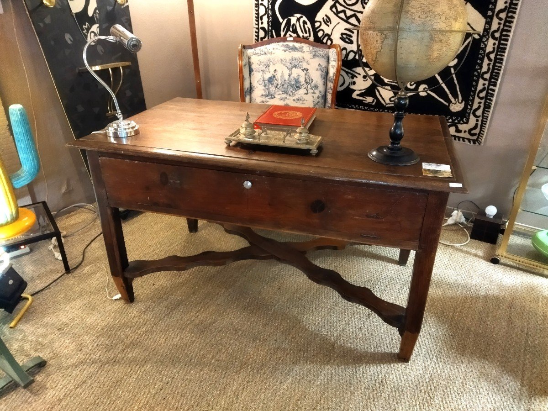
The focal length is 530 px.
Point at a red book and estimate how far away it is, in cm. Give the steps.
Pixel: (286, 117)
Edge pixels: (255, 120), (315, 114)
Size in the image = √((315 − 255)² + (120 − 114)²) = 60 px
Physical size ≈ 23.2 cm
Depth = focal length × physical size ÷ size in the image = 530 × 23.2 ÷ 60 = 204.9 cm
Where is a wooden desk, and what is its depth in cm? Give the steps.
Pixel: (279, 194)
Edge pixels: (71, 145), (443, 213)
Size in the image = √((443 − 71)² + (213 − 145)²) = 378 px
Physical size ≈ 133.9 cm
Depth = focal length × physical size ÷ size in the image = 530 × 133.9 ÷ 378 = 187.7 cm
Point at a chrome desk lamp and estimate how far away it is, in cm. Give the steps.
Pixel: (132, 47)
Edge pixels: (115, 24), (119, 136)
Size in the image = √((119 − 115)² + (136 − 24)²) = 112 px
Physical size ≈ 41.1 cm
Depth = focal length × physical size ÷ size in the image = 530 × 41.1 ÷ 112 = 194.5 cm
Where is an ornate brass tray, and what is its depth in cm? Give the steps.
Pixel: (276, 137)
Edge pixels: (225, 137), (321, 142)
Size in the image = √((321 − 225)² + (142 − 137)²) = 96 px
Physical size ≈ 33.4 cm
Depth = focal length × physical size ÷ size in the image = 530 × 33.4 ÷ 96 = 184.4 cm
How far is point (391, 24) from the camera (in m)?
1.544
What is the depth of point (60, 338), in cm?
210.7
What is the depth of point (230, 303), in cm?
229.8
